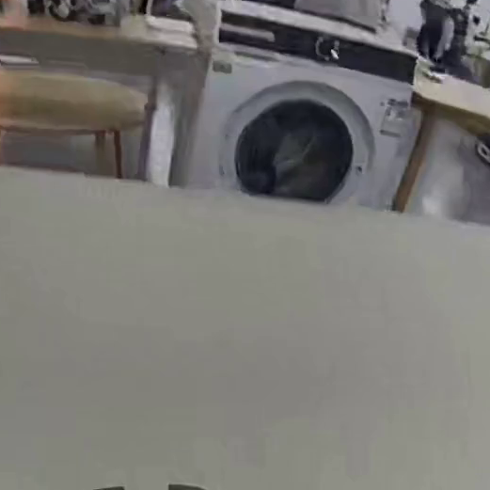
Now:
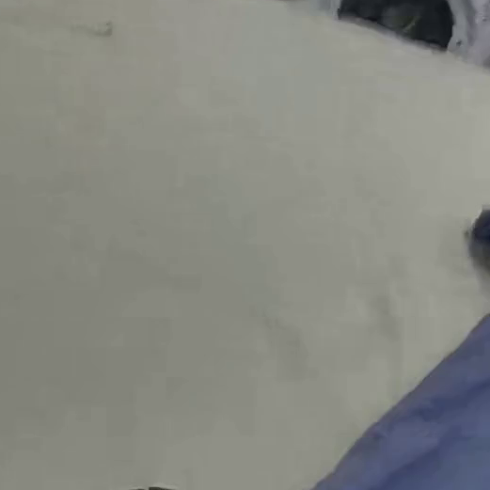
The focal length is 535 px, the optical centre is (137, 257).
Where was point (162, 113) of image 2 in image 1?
[37, 428]
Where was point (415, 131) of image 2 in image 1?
[309, 350]
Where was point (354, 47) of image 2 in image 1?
[244, 240]
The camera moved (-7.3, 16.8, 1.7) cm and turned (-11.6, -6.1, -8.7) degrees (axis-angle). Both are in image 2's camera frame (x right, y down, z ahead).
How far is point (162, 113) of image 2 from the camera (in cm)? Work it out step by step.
Same point in image 1: (37, 428)
Lens distortion: too large to triangulate
Depth by eye ~ 44.8 cm
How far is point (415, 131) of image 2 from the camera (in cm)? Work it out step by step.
Same point in image 1: (309, 350)
Lens distortion: too large to triangulate
Depth by eye ~ 55.3 cm
